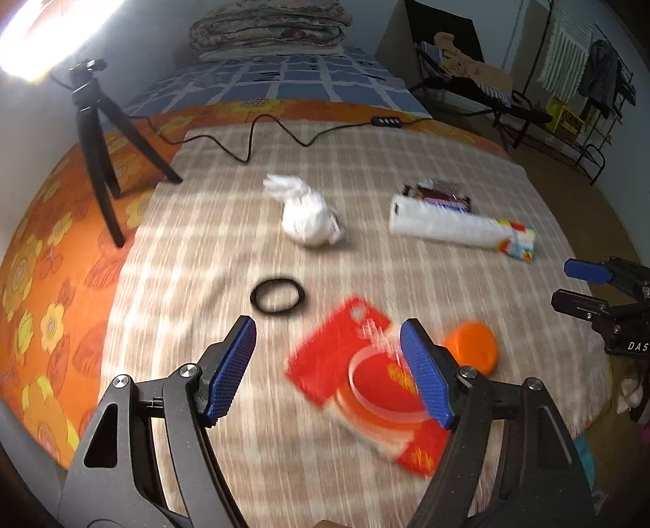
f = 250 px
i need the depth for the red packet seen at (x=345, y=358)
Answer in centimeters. approx. 15.3 cm
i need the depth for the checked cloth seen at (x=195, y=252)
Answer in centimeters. approx. 21.0 cm
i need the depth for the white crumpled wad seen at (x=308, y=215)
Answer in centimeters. approx. 20.6 cm
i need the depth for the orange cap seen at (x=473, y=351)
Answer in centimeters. approx. 15.8 cm
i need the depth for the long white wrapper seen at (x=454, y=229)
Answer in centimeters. approx. 23.6 cm
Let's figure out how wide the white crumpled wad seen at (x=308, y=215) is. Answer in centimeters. approx. 4.2 cm
